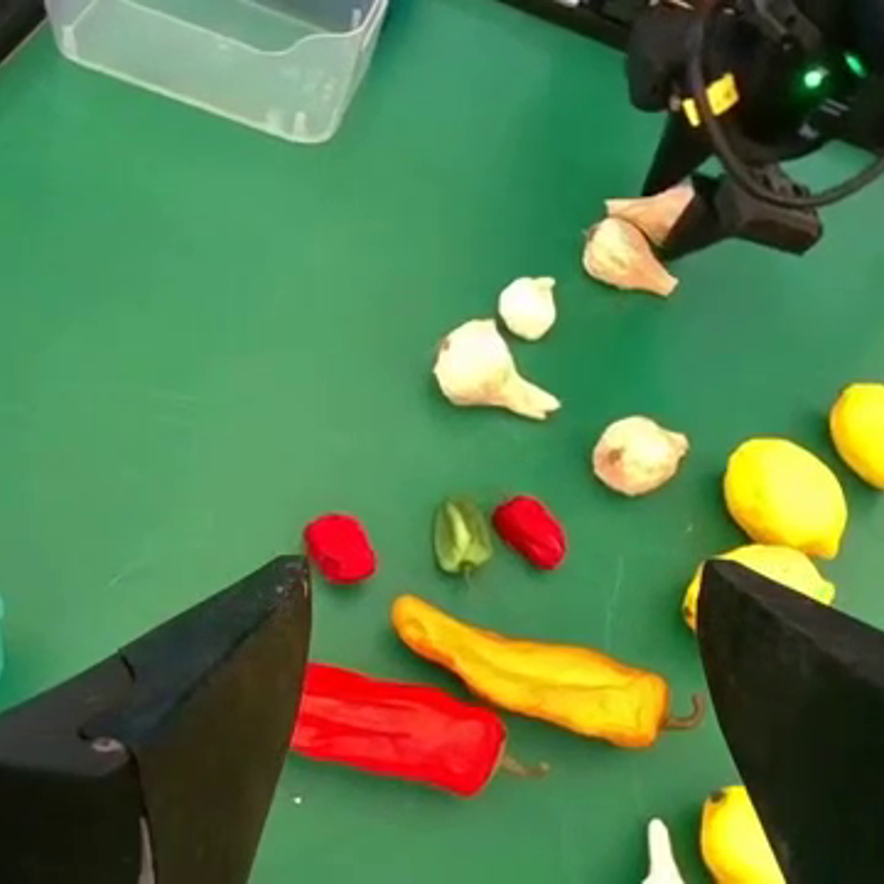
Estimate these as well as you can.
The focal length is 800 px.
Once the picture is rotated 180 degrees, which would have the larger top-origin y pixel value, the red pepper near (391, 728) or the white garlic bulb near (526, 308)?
the white garlic bulb
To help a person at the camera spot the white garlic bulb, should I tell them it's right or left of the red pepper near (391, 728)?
right
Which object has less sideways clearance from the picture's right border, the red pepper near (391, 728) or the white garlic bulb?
the white garlic bulb
